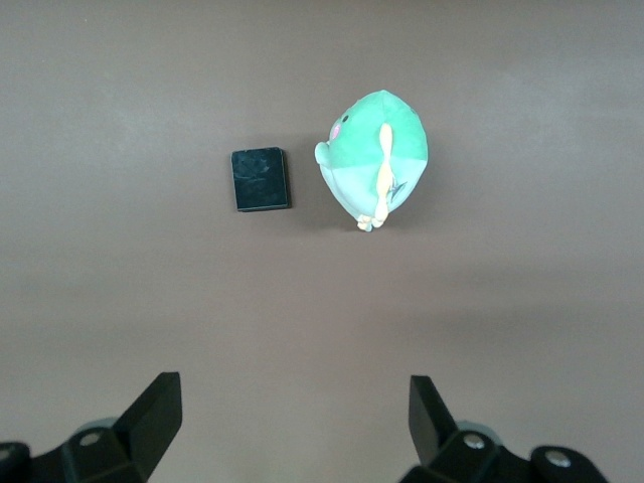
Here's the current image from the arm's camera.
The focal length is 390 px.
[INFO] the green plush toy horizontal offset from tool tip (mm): right by 59
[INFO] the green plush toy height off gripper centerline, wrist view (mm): up by 114
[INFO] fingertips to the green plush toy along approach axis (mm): 226
